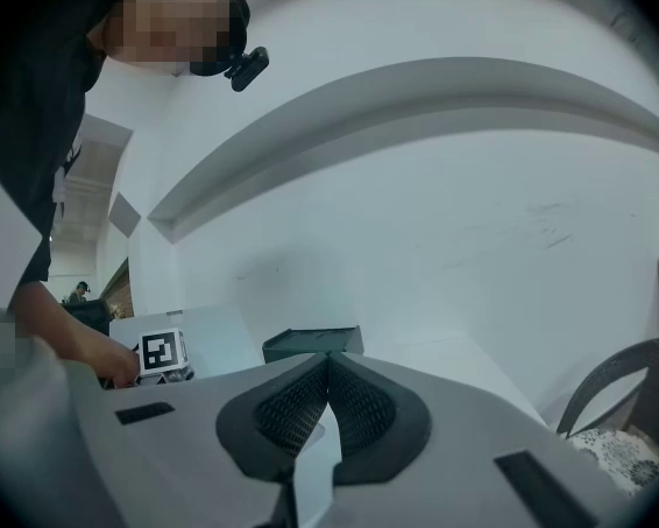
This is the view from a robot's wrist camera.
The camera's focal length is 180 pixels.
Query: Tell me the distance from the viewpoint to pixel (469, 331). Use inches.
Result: 15.0in.
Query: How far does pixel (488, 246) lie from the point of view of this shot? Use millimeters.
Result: 368mm.
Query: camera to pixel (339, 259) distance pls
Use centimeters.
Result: 50.5cm.
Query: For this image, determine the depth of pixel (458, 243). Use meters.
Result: 0.397m.
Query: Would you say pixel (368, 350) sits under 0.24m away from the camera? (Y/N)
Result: N.
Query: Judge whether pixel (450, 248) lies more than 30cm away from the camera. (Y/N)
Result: Y.
